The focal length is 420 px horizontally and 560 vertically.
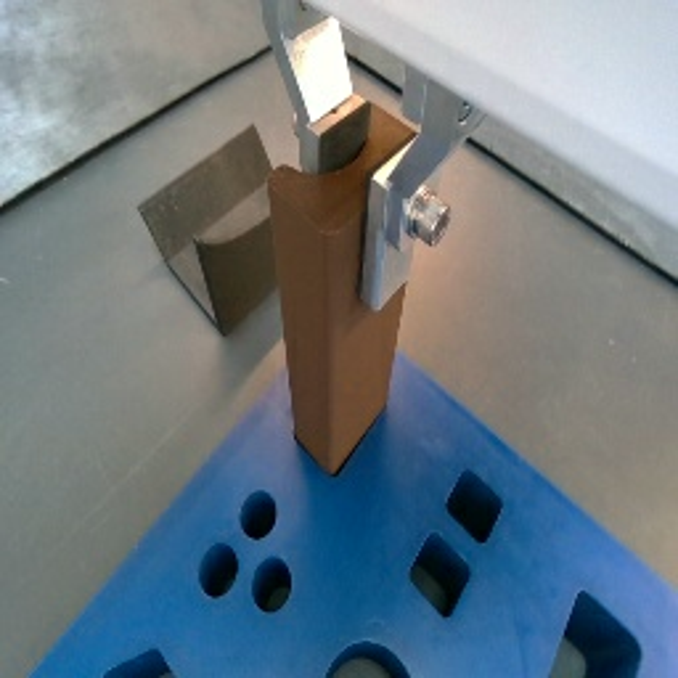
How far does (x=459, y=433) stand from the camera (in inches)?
8.96

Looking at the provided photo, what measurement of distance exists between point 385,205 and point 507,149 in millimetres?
340

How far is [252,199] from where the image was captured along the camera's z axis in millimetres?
371

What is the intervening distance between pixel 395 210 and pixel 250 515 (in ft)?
0.499

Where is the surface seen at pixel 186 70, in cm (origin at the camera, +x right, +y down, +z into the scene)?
(-16.0, -22.6, 45.7)

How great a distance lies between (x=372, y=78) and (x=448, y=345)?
0.932 feet

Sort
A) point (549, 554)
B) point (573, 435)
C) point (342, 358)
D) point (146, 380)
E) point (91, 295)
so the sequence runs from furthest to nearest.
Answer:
1. point (91, 295)
2. point (146, 380)
3. point (573, 435)
4. point (549, 554)
5. point (342, 358)

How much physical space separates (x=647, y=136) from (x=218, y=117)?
0.450 metres

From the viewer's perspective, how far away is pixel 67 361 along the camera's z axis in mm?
310

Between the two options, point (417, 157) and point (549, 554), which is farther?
point (549, 554)

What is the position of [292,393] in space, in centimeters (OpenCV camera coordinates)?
(-1.8, 1.8, 19.7)

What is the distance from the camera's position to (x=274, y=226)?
0.467 ft

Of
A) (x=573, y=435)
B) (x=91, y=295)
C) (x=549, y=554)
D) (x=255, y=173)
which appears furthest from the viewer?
(x=255, y=173)

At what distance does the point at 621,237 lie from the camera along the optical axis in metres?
0.353

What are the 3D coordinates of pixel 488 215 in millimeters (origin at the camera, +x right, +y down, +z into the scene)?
(143, -86, 375)

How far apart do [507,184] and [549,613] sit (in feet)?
0.981

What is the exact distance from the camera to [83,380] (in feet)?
0.992

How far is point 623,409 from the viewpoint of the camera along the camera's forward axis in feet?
0.947

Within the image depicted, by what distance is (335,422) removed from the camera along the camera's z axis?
0.614 feet

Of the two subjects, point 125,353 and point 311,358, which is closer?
point 311,358

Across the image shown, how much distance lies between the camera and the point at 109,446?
11.01 inches

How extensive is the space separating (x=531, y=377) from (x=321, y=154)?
0.235 m

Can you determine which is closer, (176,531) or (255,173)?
(176,531)
